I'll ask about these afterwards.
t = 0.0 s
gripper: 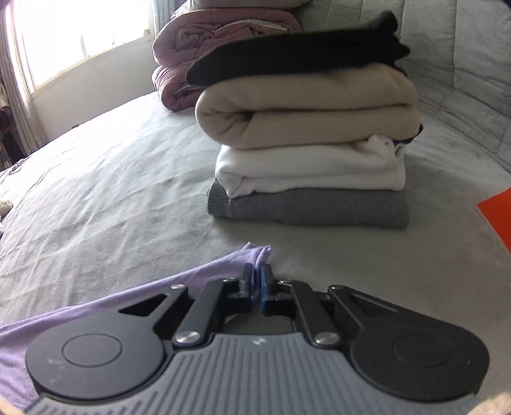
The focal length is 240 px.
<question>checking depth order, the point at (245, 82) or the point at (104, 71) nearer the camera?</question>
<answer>The point at (245, 82)</answer>
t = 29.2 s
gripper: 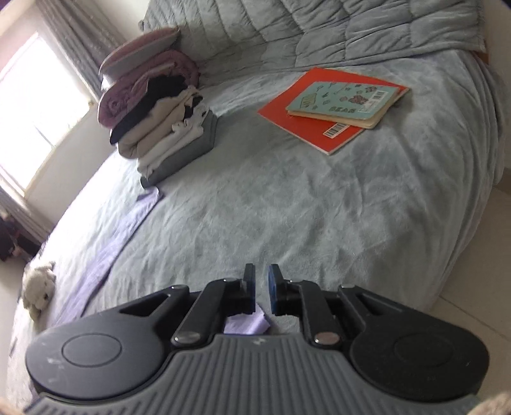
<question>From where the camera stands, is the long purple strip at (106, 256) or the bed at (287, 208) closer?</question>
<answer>The bed</answer>
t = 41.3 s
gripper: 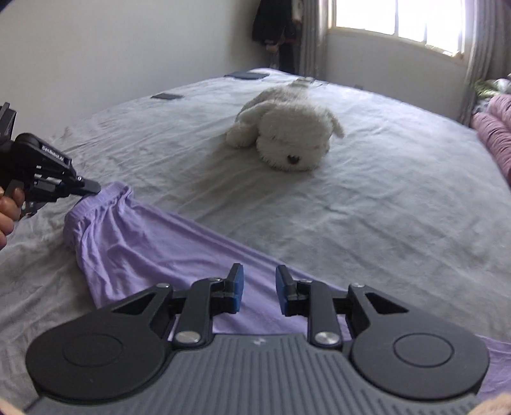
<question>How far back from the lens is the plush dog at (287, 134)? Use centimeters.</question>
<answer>Approximately 36.0 centimeters</answer>
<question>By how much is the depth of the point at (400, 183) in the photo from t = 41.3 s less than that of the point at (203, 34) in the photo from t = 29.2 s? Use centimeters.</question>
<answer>31.8 centimeters</answer>
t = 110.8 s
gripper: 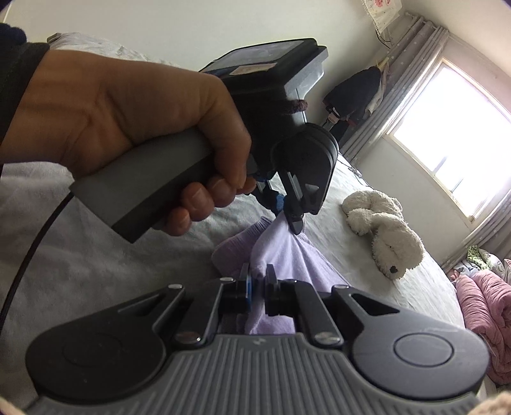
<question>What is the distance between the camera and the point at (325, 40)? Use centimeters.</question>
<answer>Approximately 165.2 centimeters</answer>
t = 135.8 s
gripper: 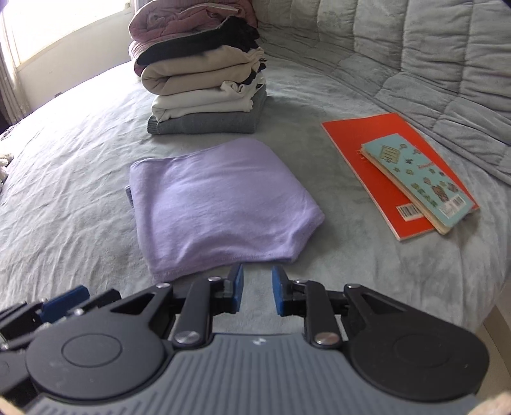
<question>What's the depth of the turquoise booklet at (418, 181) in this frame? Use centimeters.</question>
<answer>Approximately 24.6 centimeters</answer>
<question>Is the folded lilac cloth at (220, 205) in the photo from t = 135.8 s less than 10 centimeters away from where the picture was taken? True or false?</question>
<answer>False</answer>
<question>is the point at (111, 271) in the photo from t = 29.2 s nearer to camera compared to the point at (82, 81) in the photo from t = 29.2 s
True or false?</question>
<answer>True</answer>
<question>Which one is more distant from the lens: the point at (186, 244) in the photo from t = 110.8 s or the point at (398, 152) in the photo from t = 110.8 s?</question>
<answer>The point at (398, 152) in the photo from t = 110.8 s</answer>
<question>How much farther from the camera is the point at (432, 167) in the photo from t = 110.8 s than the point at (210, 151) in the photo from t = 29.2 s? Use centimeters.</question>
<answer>160.0 centimeters</answer>
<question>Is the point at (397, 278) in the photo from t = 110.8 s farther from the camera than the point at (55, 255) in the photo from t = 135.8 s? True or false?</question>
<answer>True</answer>
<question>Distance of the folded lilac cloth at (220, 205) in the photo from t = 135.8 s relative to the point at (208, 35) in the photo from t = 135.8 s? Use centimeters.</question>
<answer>Approximately 25.1 centimeters</answer>
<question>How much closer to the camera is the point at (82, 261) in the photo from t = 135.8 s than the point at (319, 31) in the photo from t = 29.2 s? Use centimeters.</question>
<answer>15.8 centimeters</answer>
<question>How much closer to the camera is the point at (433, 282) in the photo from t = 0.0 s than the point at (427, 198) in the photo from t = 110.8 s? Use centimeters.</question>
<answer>186.3 centimeters</answer>
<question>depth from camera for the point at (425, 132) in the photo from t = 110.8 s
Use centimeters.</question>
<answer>Approximately 206.3 centimeters</answer>
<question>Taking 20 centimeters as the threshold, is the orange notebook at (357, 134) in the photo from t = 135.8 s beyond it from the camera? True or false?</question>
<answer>True</answer>
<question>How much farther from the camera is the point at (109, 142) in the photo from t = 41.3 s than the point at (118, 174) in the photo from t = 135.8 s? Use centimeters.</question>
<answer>20.4 centimeters</answer>
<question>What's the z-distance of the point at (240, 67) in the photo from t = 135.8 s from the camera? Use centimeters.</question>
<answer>Approximately 30.5 centimeters</answer>
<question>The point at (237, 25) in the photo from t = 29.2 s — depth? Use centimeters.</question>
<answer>Approximately 53.2 centimeters</answer>
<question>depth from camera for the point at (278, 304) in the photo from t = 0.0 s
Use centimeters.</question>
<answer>Approximately 9.0 centimeters</answer>
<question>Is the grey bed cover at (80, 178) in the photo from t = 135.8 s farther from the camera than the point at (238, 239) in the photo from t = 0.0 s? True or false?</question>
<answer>True</answer>
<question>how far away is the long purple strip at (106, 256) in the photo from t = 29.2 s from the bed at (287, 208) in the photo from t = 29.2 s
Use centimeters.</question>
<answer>Approximately 41.1 centimeters</answer>
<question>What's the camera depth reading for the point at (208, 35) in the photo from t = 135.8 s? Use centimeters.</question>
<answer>Approximately 26.9 centimeters</answer>
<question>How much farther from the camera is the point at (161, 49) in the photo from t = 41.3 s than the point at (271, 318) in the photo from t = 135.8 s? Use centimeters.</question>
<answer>122.3 centimeters</answer>
